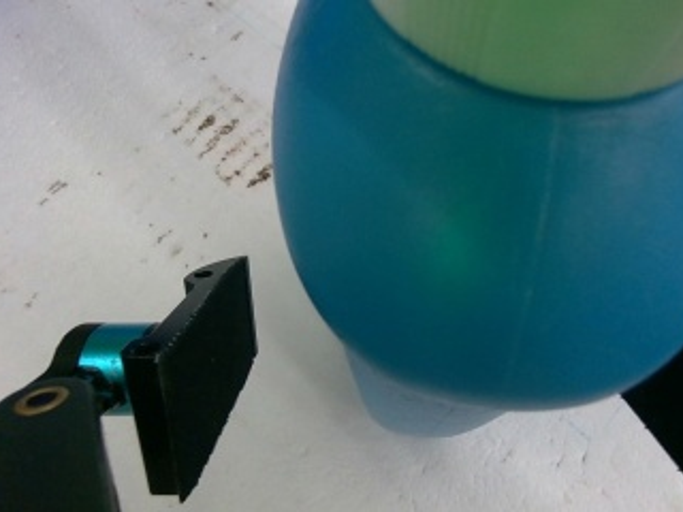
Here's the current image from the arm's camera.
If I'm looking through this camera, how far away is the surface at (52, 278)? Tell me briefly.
Relative to the camera, the surface at (52, 278) sits at a depth of 0.224 m.

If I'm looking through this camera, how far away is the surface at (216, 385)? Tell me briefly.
Relative to the camera, the surface at (216, 385) sits at a depth of 0.085 m.

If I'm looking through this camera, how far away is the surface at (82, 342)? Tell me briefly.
Relative to the camera, the surface at (82, 342) sits at a depth of 0.078 m.

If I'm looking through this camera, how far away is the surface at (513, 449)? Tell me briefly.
Relative to the camera, the surface at (513, 449) sits at a depth of 0.180 m.

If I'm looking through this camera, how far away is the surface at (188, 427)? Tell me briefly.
Relative to the camera, the surface at (188, 427) sits at a depth of 0.075 m.

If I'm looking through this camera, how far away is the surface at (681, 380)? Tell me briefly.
Relative to the camera, the surface at (681, 380) sits at a depth of 0.072 m.

